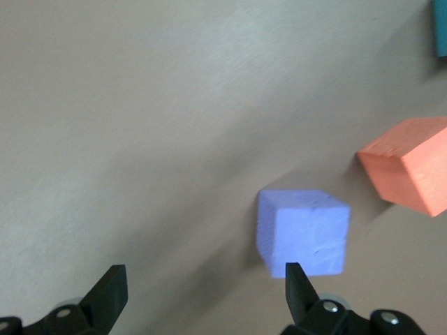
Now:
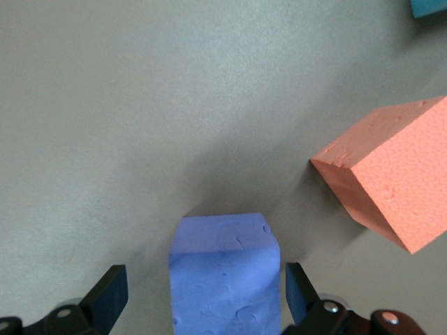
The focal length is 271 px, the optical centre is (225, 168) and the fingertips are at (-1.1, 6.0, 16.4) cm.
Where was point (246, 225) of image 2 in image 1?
[314, 195]
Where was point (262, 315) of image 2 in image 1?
[333, 256]
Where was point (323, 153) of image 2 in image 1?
[368, 148]
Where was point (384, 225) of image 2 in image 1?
[415, 197]
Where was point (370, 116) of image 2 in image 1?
[403, 124]
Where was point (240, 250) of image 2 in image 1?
[323, 208]
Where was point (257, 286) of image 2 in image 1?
[332, 235]
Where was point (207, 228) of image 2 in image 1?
[287, 196]
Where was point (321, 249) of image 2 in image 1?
[356, 220]
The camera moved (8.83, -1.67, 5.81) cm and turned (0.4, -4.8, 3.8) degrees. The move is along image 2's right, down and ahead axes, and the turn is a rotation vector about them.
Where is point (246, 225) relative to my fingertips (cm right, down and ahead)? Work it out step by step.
Match in image 1: (314, 195)
Lens distortion: small
Corrected for the turn = (314, 195) rotated by (-0.4, 4.8, -3.8) degrees = (342, 191)
Disparity in x = 342 - 246 = 96 px
Pixels from centre = 342 - 225 = 117 px
Depth = (focal length * move right - pixels from centre * move ahead) / disparity = (271 * 8.83 - 117 * 5.81) / 96 = (2392.93 - 679.77) / 96 = 1713.16 / 96 = 17.8 cm
Right of the camera = (x - centre x) * depth / focal length = (246 - 225) * 17.8 / 271 = 1.4 cm
Down from the camera = (y - centre y) * depth / focal length = (225 - 168) * 17.8 / 271 = 3.7 cm
From the fingertips = (right, down, depth) - fingertips = (1.4, 3.7, 17.8) - (-1.1, 6.0, 16.4) = (2.5, -2.3, 1.4) cm
Would the fingertips close on that exact spot? no
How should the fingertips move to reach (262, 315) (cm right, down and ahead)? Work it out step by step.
Match in image 1: (333, 256)
Lens distortion: small
Corrected for the turn = (333, 256) rotated by (-0.4, 4.8, -3.8) degrees = (367, 253)
Disparity in x = 367 - 262 = 105 px
Pixels from centre = 367 - 225 = 142 px
Depth = (focal length * move right - pixels from centre * move ahead) / disparity = (271 * 8.83 - 142 * 5.81) / 105 = (2392.93 - 825.02) / 105 = 1567.91 / 105 = 14.9 cm
Right of the camera = (x - centre x) * depth / focal length = (262 - 225) * 14.9 / 271 = 2.0 cm
Down from the camera = (y - centre y) * depth / focal length = (315 - 168) * 14.9 / 271 = 8.1 cm
From the fingertips = (right, down, depth) - fingertips = (2.0, 8.1, 14.9) - (-1.1, 6.0, 16.4) = (3.1, 2.1, -1.5) cm
Would the fingertips close on that exact spot? no
